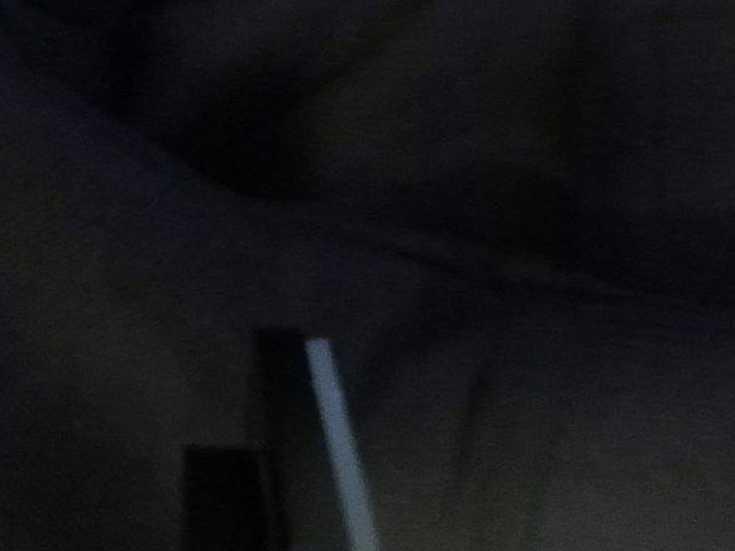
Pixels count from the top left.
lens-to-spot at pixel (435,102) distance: 16.4 centimetres
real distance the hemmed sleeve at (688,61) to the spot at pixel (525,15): 1.8 centimetres
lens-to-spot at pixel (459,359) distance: 16.8 centimetres
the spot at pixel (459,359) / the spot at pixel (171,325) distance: 3.6 centimetres
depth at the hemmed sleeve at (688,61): 16.0 centimetres
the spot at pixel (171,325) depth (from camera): 17.2 centimetres
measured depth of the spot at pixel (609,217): 16.7 centimetres
